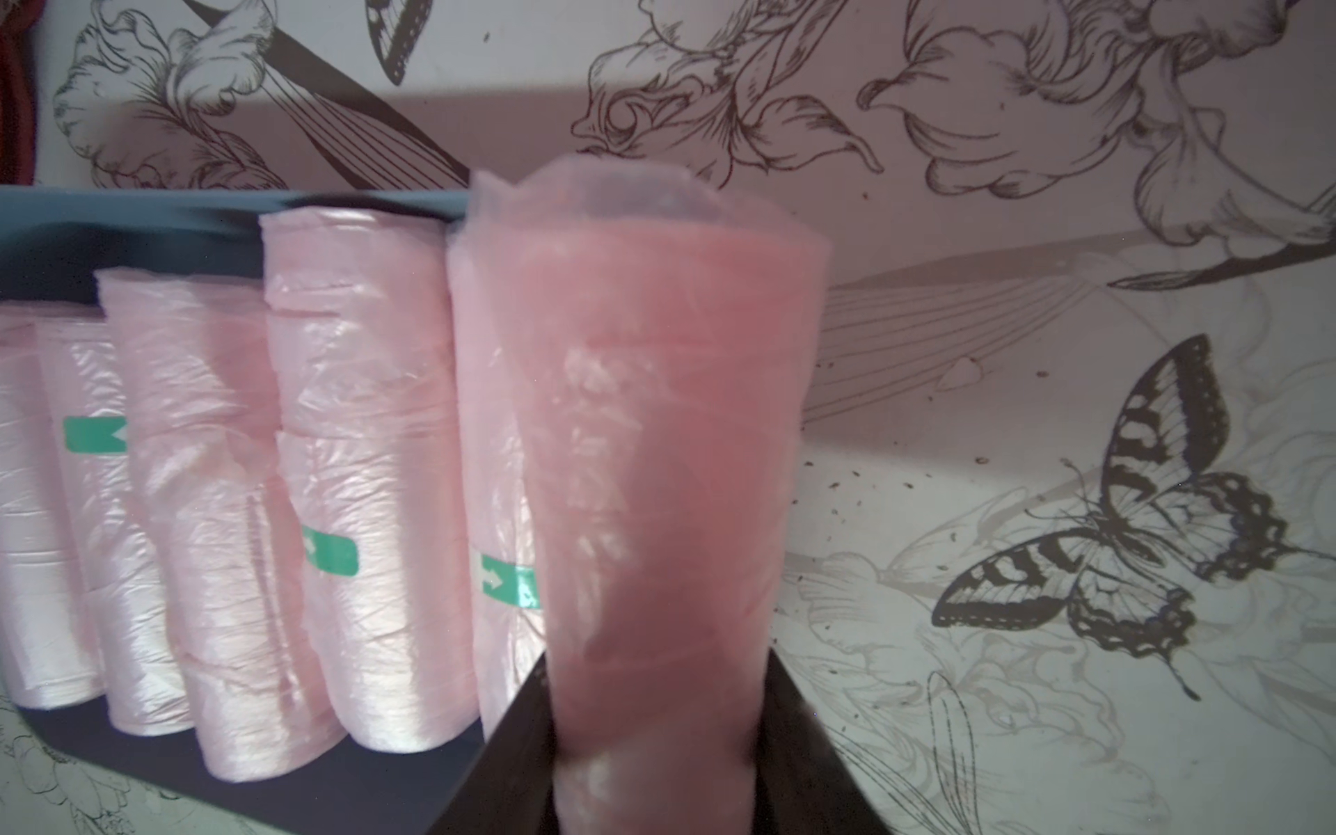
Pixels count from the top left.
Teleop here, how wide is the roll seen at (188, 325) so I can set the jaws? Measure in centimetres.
4 cm
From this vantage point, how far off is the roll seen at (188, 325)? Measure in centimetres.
11 cm
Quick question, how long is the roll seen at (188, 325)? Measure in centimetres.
13 cm
